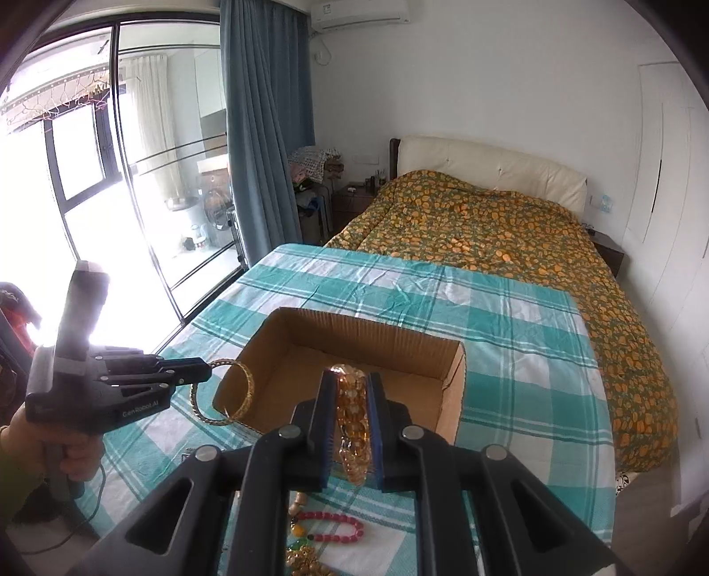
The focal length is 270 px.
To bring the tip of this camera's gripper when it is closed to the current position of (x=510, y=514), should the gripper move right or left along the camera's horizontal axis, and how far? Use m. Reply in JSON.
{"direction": "right", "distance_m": 0.037}

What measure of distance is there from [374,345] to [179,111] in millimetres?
3318

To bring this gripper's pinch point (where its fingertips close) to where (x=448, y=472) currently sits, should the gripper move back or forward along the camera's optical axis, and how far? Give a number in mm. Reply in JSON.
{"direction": "back", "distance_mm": 71}

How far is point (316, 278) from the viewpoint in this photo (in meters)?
0.664

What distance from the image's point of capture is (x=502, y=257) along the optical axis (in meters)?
1.273

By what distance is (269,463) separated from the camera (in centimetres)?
6.2

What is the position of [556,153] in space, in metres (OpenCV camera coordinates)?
(1.703, -1.260, 1.473)

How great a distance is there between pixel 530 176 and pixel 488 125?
0.529 metres

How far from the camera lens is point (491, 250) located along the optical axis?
1332mm

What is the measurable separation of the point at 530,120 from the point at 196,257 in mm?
3442

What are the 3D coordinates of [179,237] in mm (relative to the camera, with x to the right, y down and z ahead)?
(-1933, -788, 2593)

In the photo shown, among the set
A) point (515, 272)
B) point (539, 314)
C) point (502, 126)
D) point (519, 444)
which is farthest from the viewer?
point (502, 126)

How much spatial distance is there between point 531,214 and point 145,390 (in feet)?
7.188

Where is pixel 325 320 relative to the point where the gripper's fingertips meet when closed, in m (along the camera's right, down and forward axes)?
(-0.038, -0.016, 0.282)

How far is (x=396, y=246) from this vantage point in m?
1.408

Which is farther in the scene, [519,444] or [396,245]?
[396,245]

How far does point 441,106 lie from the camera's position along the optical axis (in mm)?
1694

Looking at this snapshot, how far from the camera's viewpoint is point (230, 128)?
1348mm

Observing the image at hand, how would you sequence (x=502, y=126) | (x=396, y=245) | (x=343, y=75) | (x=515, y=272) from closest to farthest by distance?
(x=515, y=272) < (x=396, y=245) < (x=502, y=126) < (x=343, y=75)

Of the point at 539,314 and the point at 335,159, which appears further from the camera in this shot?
the point at 335,159

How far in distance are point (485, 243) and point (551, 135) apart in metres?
1.341

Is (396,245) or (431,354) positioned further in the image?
(396,245)

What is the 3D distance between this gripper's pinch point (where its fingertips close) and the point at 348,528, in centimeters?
25.3

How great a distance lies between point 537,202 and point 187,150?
3422 millimetres

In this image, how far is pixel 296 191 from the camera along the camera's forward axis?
6.791ft

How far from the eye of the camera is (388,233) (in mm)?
1530

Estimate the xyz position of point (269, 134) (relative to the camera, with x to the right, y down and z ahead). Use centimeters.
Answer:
(-55.1, -118.0, 154.6)
